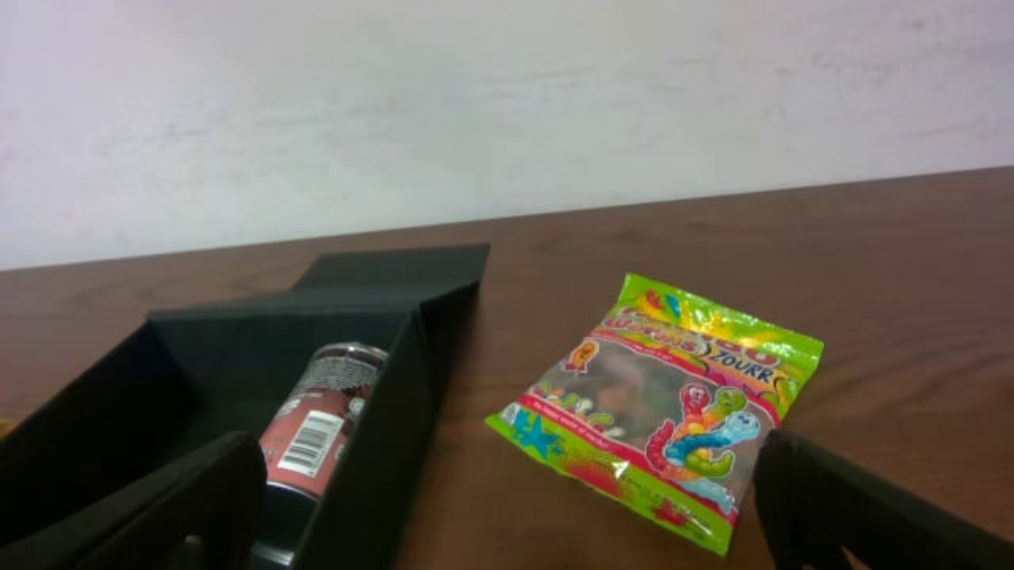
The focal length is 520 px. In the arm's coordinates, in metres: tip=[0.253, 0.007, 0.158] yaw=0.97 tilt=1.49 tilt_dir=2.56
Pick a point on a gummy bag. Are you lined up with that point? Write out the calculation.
Gummy bag: pixel (650, 414)
Spot straight below the gripper: below the image
Gap right in the image: about 0.061 m
Gap up in the image: about 0.152 m
Image right, in the arm's axes = (cos(yaw), sin(yaw)) = (cos(0.97), sin(0.97)) = (0.565, 0.825)
Image up, in the arm's axes = (-sin(yaw), cos(yaw)) = (-0.825, 0.565)
Move = gap right * image right + gap up * image up = 0.061 * (0.565, 0.825) + 0.152 * (-0.825, 0.565) = (-0.091, 0.136) m
New position = tip + move = (0.253, 0.007) + (-0.091, 0.136) = (0.162, 0.143) m
Length of the move = sqrt((-0.091)^2 + 0.136^2) = 0.164 m
Lined up (within 0.02 m)? 0.164 >= 0.02, so no
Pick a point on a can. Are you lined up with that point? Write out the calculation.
Can: pixel (308, 434)
Spot straight below the gripper: below the image
Gap right in the image: about -0.120 m
Gap up in the image: about 0.127 m
Image right, in the arm's axes = (cos(yaw), sin(yaw)) = (cos(0.97), sin(0.97)) = (0.565, 0.825)
Image up, in the arm's axes = (-sin(yaw), cos(yaw)) = (-0.825, 0.565)
Move = gap right * image right + gap up * image up = -0.120 * (0.565, 0.825) + 0.127 * (-0.825, 0.565) = (-0.173, -0.027) m
New position = tip + move = (0.253, 0.007) + (-0.173, -0.027) = (0.080, -0.020) m
Length of the move = sqrt((-0.173)^2 + (-0.027)^2) = 0.175 m
Lined up (within 0.02 m)? 0.175 >= 0.02, so no
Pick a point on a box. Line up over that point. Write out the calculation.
Box: pixel (121, 448)
Spot straight below the gripper: below the image
Gap right in the image: about -0.261 m
Gap up in the image: about 0.157 m
Image right, in the arm's axes = (cos(yaw), sin(yaw)) = (cos(0.97), sin(0.97)) = (0.565, 0.825)
Image up, in the arm's axes = (-sin(yaw), cos(yaw)) = (-0.825, 0.565)
Move = gap right * image right + gap up * image up = -0.261 * (0.565, 0.825) + 0.157 * (-0.825, 0.565) = (-0.277, -0.127) m
New position = tip + move = (0.253, 0.007) + (-0.277, -0.127) = (-0.024, -0.120) m
Length of the move = sqrt((-0.277)^2 + (-0.127)^2) = 0.305 m
Already lined up (within 0.02 m)? 0.305 >= 0.02, so no
